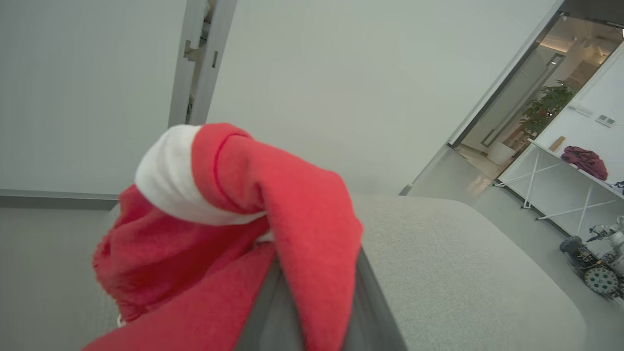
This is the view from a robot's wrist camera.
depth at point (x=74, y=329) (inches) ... 16.7
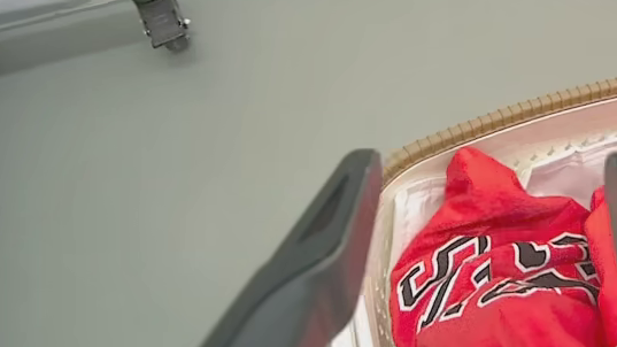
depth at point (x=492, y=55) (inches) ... 20.2
